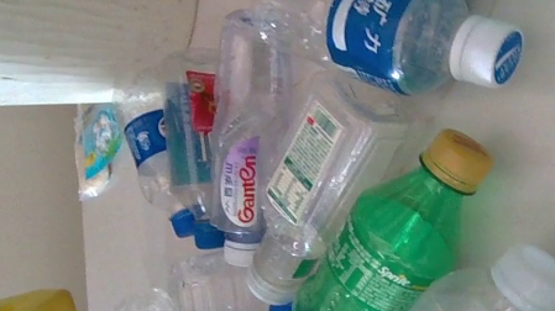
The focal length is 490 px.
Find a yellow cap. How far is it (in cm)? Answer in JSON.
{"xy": [454, 157], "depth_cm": 22.6}
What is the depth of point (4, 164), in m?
0.679
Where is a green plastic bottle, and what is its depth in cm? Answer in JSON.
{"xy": [396, 246], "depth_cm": 23.5}
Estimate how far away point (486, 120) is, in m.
0.260
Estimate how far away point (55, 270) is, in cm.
70.7
